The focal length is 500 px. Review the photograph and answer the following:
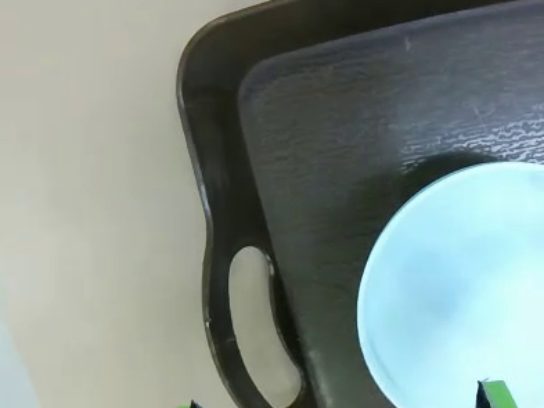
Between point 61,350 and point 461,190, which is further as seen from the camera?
point 61,350

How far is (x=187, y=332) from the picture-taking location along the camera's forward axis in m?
0.25

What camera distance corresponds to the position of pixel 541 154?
0.694 ft

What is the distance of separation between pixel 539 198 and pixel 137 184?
0.19 m

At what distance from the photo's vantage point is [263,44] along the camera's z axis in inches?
8.71

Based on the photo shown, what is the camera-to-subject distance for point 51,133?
0.801ft

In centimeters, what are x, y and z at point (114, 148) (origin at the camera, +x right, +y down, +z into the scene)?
(-7.9, -2.8, 24.1)

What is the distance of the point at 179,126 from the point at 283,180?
2.20 inches

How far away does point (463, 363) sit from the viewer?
0.21 meters

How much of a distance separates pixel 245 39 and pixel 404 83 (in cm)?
7.5

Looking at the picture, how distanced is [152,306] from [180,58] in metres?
0.12

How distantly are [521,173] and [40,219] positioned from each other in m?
0.24

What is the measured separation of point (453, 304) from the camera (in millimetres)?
217

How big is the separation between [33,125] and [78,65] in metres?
0.04

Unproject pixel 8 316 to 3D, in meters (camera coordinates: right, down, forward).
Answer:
(-0.159, 0.065, 0.269)

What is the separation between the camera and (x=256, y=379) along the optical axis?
25.4 centimetres

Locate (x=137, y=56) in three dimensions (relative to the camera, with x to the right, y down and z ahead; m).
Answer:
(-0.066, -0.071, 0.231)

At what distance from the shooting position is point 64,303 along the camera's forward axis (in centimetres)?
26.1

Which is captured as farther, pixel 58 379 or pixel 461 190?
pixel 58 379

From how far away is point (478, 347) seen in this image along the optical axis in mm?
215
